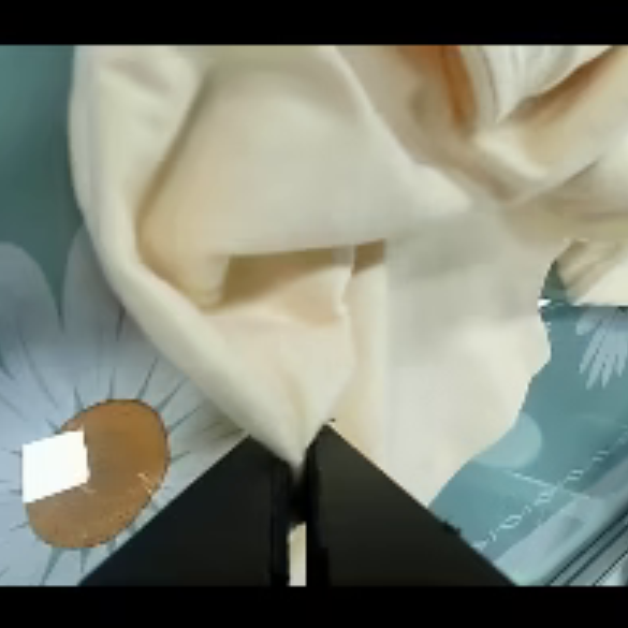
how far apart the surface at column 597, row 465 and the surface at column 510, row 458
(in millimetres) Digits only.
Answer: 120
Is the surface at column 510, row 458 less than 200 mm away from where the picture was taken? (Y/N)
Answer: N
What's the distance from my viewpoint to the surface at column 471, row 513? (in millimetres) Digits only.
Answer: 342
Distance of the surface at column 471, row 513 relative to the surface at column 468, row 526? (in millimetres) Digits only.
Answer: 6
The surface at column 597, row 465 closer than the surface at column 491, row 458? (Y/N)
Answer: N
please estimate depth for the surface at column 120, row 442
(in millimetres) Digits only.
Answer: 183
